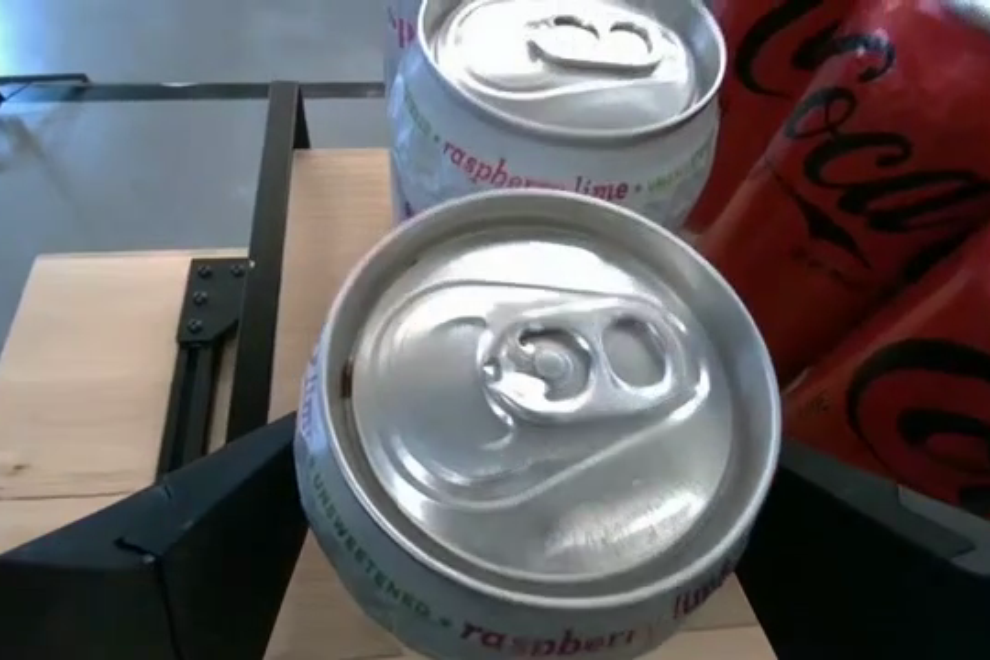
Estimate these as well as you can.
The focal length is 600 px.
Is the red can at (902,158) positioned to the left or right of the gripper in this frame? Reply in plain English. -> For the red can at (902,158), it's right.
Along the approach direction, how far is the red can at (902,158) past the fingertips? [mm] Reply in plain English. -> 33 mm from the fingertips.
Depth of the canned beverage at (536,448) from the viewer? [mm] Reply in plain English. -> 72 mm, roughly.
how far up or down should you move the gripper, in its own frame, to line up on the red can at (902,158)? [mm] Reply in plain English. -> It's 48 mm up in the gripper's frame.
